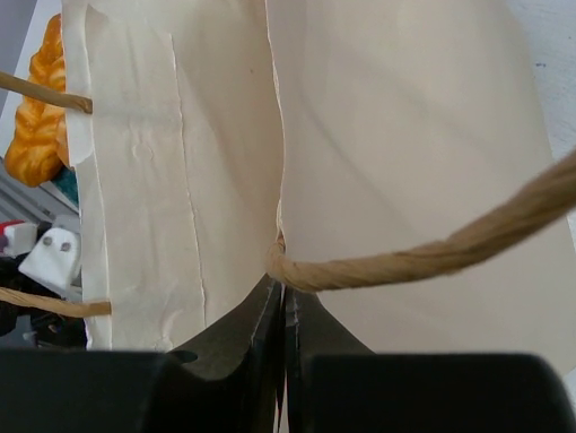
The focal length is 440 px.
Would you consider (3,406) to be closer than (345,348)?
Yes

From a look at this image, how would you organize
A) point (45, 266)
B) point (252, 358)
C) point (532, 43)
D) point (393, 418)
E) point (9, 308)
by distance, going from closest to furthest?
1. point (393, 418)
2. point (252, 358)
3. point (45, 266)
4. point (532, 43)
5. point (9, 308)

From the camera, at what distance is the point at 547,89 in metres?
0.346

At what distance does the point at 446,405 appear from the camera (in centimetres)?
3.1

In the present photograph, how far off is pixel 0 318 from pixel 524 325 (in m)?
0.517

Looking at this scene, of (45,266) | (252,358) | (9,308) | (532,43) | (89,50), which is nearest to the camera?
(252,358)

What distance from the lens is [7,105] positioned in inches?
27.71

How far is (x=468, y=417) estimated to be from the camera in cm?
3.0

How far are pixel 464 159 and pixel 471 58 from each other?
0.083m

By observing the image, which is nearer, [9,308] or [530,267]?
[530,267]

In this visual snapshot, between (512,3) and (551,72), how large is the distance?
6.9cm

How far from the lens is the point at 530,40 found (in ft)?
1.162

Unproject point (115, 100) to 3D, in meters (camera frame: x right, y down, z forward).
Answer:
(-0.098, -0.066, 0.256)

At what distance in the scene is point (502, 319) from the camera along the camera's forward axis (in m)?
0.327

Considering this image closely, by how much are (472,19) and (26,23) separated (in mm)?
679

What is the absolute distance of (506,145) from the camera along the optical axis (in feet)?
1.107

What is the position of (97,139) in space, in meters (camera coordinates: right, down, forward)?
(-0.106, -0.043, 0.251)

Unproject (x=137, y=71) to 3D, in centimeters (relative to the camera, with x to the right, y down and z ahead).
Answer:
(-8.8, -8.5, 26.3)

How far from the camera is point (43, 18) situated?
0.668 meters

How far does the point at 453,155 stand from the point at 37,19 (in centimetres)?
65.6

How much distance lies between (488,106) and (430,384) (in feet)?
1.169

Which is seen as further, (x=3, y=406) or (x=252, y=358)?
(x=252, y=358)

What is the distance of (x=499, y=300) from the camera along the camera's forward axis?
0.327m
